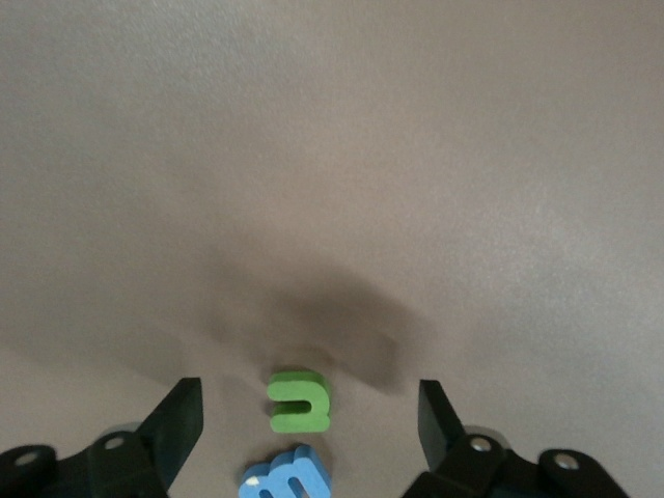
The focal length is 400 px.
From the camera's view, the hand is located, with respect to the blue m-shaped letter located at 285,480, on the right.
For the blue m-shaped letter located at 285,480 versus the green n-shaped letter located at 300,400 in the camera frame, the vertical direction is down.
